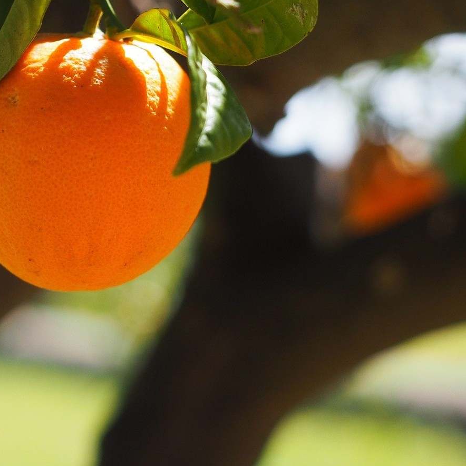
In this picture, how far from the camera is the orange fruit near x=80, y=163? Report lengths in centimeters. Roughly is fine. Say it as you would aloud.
Thirty-eight centimetres
